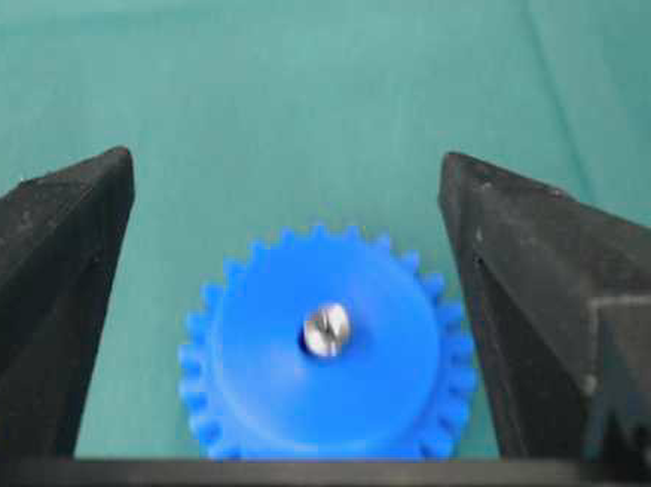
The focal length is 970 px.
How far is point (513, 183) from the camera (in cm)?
13.3
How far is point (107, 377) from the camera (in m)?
0.290
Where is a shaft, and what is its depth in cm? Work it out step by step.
Position in the image: (324, 331)
Edge pixels: (325, 305), (325, 358)
Apparent size = 358 - 305 = 53 px
Physical size ≈ 1.3 cm
Distance = focal length × physical size / apparent size = 970 × 1.3 / 53 = 23.8 cm
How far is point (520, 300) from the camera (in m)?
0.124
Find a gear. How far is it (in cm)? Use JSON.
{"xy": [327, 370], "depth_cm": 24.1}
